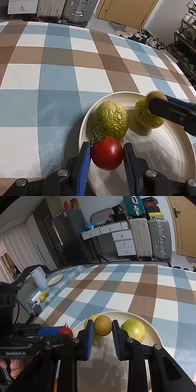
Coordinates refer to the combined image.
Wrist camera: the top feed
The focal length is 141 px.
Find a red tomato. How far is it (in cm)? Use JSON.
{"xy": [107, 156], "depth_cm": 11.2}
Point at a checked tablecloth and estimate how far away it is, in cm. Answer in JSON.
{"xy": [19, 81], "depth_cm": 20.1}
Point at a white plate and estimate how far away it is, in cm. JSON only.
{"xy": [174, 149], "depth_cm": 23.4}
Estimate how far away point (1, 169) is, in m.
0.120
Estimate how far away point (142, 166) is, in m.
0.086
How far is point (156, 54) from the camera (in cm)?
50.5
